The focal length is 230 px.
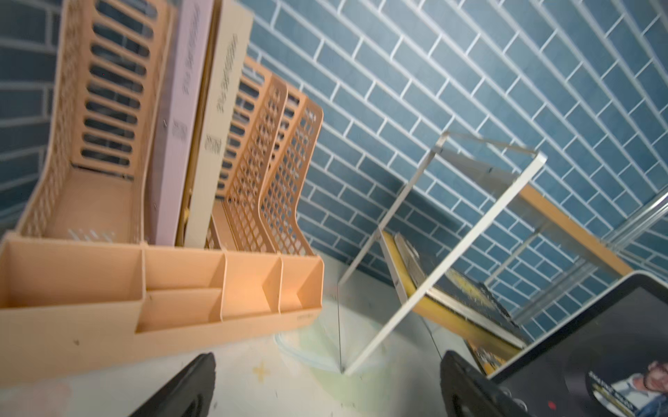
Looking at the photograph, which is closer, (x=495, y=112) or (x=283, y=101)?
(x=283, y=101)

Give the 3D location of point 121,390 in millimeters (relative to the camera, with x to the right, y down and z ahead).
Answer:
(-188, 145, 212)

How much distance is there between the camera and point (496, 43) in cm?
44.9

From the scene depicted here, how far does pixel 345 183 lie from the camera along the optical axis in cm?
55.8

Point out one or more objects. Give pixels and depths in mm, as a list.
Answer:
- lid (597,342): 242 mm

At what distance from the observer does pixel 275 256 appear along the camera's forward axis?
0.31 meters

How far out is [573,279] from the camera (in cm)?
72.0

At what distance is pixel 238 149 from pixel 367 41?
12.31 inches

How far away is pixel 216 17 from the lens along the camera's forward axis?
0.565 ft

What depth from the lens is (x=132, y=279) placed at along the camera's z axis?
8.55 inches

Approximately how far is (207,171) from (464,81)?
518mm

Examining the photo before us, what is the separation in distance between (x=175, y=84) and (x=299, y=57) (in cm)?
32.5

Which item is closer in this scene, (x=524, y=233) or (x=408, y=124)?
(x=408, y=124)

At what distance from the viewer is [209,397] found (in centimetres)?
8.6

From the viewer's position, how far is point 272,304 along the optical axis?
333 millimetres

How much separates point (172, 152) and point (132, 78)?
0.792 ft

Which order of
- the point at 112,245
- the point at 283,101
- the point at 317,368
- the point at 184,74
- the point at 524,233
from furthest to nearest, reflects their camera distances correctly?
the point at 524,233 → the point at 283,101 → the point at 317,368 → the point at 112,245 → the point at 184,74

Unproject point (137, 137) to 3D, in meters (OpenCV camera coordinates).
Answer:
(-0.300, -0.121, 0.369)
